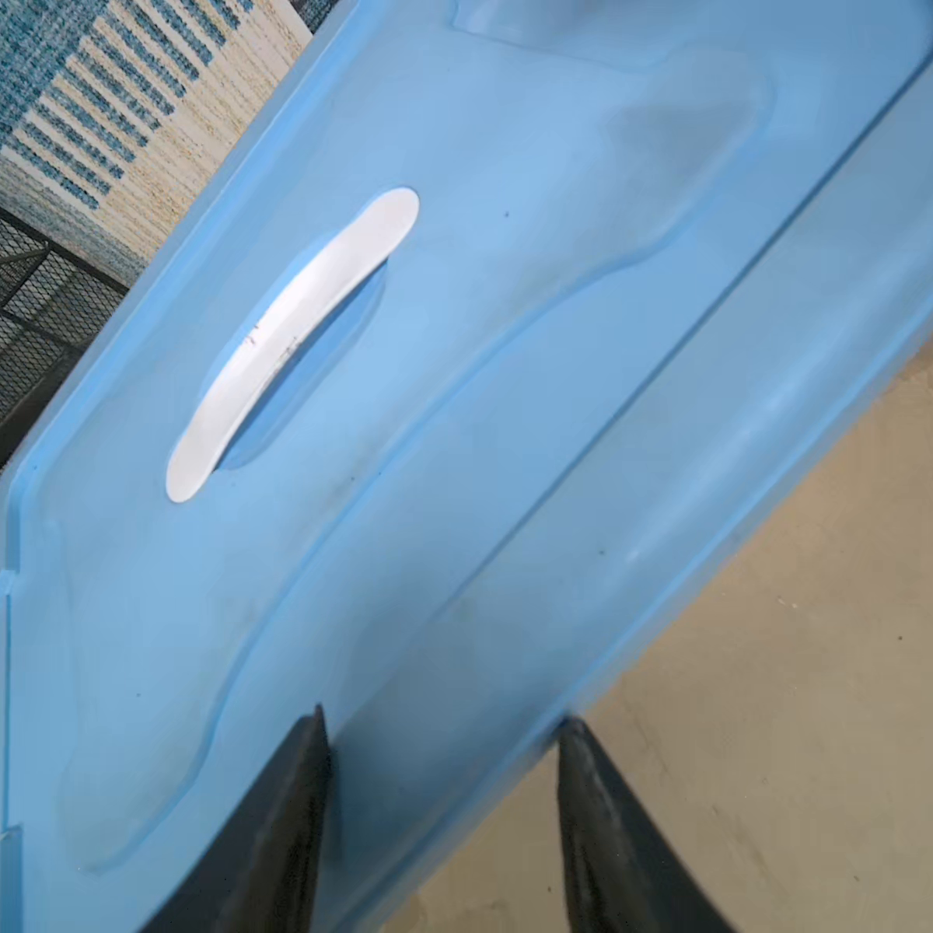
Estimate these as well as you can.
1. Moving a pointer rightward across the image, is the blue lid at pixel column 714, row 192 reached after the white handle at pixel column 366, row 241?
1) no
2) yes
2)
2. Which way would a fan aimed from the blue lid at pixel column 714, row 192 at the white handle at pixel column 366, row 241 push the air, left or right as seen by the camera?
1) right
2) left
2)
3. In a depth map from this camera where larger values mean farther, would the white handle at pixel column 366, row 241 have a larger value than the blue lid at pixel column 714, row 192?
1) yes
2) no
1)
